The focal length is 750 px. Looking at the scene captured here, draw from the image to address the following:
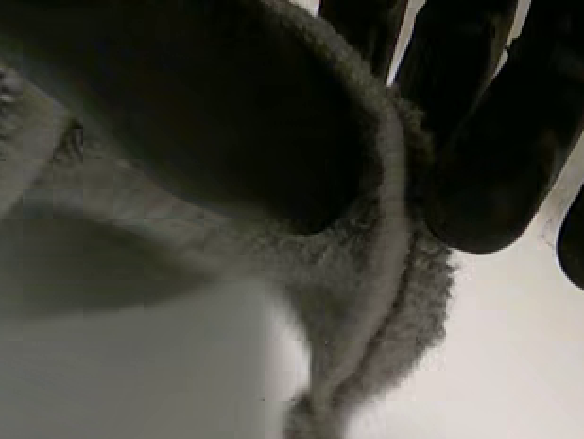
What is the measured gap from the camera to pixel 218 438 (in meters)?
0.342

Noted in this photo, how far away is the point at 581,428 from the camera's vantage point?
469mm

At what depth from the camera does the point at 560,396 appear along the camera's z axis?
48.9 centimetres

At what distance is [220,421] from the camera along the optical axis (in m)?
0.349

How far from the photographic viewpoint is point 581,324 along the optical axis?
1.905ft

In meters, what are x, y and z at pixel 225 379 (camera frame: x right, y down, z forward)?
(-0.032, 0.079, 0.367)

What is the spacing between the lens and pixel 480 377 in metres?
0.465

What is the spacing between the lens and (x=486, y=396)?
1.487 ft

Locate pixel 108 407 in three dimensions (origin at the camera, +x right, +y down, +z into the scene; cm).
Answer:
(-7.9, 8.2, 32.8)

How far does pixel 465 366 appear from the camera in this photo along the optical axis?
466 mm

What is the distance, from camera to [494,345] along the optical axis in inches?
19.70
